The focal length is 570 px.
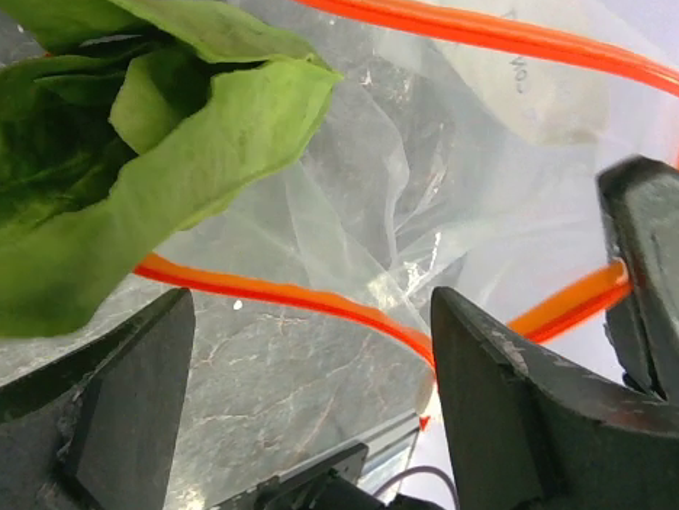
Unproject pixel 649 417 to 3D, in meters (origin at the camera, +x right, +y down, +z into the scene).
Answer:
(0.037, 0.019, 0.070)

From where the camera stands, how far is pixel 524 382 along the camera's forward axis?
0.286ft

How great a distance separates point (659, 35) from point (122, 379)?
2.599ft

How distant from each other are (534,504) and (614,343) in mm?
123

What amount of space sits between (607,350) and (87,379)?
0.72 metres

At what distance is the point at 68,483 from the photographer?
7.5 cm

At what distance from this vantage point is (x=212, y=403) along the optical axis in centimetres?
35.6

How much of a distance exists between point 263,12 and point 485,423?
238 millimetres

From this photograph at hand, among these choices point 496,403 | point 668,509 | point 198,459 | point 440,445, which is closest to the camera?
point 668,509

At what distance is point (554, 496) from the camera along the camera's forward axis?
7.5cm

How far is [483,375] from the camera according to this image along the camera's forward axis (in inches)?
4.05

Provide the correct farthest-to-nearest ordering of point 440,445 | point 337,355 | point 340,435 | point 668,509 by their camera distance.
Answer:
point 440,445, point 340,435, point 337,355, point 668,509

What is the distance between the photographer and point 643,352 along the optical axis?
16.8 cm

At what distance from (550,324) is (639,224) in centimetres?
4.2

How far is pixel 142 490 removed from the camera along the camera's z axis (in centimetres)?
10.6

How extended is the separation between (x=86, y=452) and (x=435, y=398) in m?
0.78

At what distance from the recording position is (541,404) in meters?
0.08

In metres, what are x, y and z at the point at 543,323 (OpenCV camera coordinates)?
(0.059, 0.020, 0.169)

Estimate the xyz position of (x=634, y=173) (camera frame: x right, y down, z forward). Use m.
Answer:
(0.071, -0.020, 0.136)

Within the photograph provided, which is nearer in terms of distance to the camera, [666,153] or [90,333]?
[666,153]

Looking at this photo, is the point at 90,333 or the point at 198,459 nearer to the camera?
the point at 90,333

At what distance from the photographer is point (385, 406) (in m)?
0.66

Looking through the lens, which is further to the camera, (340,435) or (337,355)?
(340,435)
